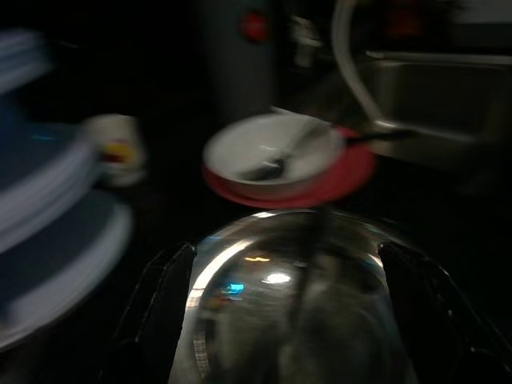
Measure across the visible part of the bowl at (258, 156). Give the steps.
Physical span ≈ 15.2 cm
Edge pixels: (203, 156), (337, 156)
Apparent span = 337 − 203 = 134 px
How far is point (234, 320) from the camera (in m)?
0.210
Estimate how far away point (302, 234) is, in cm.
25.0
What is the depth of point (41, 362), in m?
0.267
